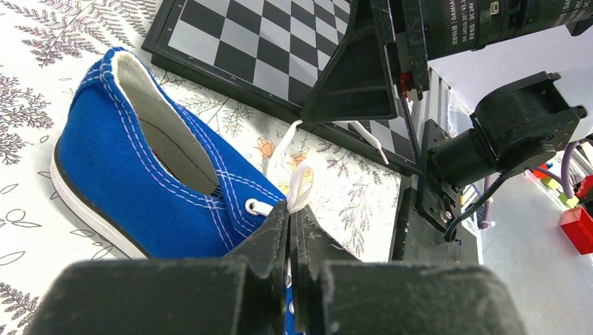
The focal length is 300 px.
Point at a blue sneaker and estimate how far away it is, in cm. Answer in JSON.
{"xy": [155, 181], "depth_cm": 13.4}
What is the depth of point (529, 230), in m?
0.50
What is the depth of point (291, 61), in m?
0.31
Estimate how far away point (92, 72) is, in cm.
12.6
